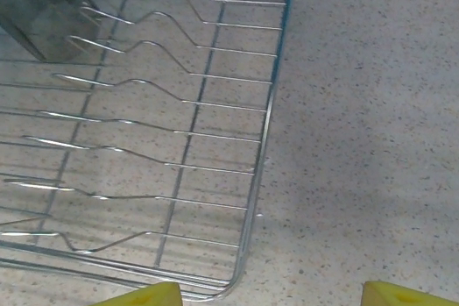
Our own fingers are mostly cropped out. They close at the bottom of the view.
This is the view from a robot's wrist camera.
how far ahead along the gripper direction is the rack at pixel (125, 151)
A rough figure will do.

0.24 meters

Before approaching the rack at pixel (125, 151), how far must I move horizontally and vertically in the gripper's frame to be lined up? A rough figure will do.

Left 0.14 meters, down 0.06 meters

